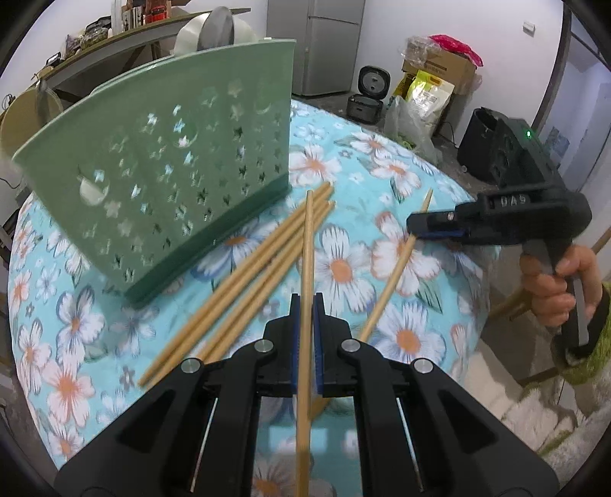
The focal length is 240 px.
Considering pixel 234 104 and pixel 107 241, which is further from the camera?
pixel 234 104

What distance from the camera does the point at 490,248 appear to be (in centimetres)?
21.6

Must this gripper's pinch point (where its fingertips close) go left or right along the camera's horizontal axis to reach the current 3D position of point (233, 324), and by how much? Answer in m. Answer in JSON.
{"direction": "left", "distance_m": 0.046}

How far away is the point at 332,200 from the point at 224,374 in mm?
181

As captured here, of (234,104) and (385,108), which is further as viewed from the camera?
(385,108)

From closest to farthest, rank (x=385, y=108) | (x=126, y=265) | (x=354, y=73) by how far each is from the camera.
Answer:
(x=126, y=265) → (x=385, y=108) → (x=354, y=73)

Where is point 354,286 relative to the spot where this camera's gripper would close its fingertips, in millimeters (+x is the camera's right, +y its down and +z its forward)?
(34, -4, 34)

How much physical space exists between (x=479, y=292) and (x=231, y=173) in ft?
0.792

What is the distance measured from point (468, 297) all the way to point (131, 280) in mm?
269

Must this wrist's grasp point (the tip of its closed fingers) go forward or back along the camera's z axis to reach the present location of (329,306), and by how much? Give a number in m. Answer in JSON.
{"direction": "forward", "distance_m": 0.023}

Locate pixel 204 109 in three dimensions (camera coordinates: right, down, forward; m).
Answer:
(-0.057, -0.074, 0.106)

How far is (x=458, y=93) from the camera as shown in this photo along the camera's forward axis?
1.105m

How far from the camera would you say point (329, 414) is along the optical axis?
0.356ft

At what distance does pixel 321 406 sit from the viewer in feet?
0.365

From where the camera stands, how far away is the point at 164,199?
120mm

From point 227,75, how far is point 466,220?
19.2 cm

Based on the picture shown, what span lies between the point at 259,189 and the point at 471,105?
6.414ft

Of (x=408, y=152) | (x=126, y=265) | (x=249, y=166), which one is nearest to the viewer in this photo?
(x=126, y=265)

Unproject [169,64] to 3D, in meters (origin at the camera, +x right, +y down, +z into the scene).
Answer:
(-0.065, -0.084, 0.071)

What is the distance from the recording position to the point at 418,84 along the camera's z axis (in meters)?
1.155

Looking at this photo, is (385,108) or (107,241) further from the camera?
(385,108)

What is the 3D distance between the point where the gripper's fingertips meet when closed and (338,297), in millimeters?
35

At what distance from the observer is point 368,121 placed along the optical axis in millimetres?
1469

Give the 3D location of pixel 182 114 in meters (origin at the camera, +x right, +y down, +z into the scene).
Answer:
(-0.065, -0.068, 0.097)

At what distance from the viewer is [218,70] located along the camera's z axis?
9.5cm

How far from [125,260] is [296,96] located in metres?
2.067

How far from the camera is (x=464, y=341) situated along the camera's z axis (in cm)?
14.5
